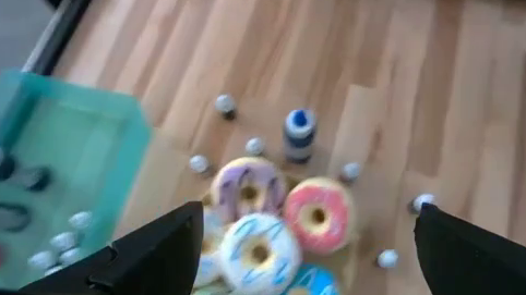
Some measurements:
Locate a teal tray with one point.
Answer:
(74, 163)
